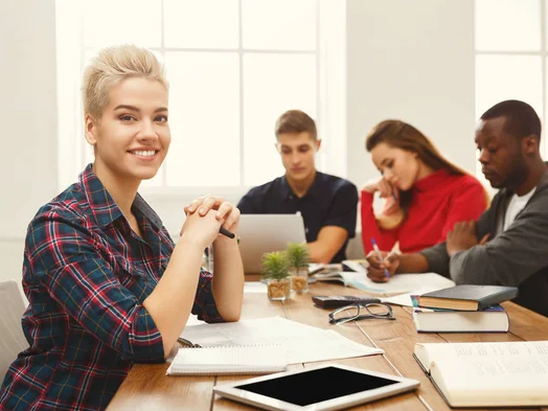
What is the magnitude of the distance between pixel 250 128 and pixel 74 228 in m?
3.21

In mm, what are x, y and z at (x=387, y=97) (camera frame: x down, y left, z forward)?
(-670, -706, 4207)

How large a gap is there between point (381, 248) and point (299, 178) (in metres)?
0.55

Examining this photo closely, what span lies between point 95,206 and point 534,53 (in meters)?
3.96

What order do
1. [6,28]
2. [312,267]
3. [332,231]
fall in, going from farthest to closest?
1. [6,28]
2. [332,231]
3. [312,267]

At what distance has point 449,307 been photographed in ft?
4.63

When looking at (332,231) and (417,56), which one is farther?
(417,56)

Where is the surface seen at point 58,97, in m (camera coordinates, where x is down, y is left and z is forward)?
(-0.64, 1.29, 4.04)

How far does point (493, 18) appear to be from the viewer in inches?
178

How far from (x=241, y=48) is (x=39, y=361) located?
11.1 feet

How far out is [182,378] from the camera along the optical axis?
109 centimetres

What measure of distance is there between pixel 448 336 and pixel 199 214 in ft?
1.87

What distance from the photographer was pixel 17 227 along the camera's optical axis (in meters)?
3.99

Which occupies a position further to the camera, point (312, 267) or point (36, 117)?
point (36, 117)

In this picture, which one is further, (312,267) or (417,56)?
(417,56)

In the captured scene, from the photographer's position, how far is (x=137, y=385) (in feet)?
3.44

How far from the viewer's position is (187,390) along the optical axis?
40.0 inches

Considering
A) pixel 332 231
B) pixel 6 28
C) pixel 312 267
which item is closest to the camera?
pixel 312 267

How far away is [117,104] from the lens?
4.56 ft

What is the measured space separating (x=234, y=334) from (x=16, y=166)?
298 cm

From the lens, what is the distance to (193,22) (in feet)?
14.3

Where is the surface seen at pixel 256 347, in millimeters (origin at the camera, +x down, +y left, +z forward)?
(253, 31, 1203)

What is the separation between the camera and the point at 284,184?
3568 millimetres
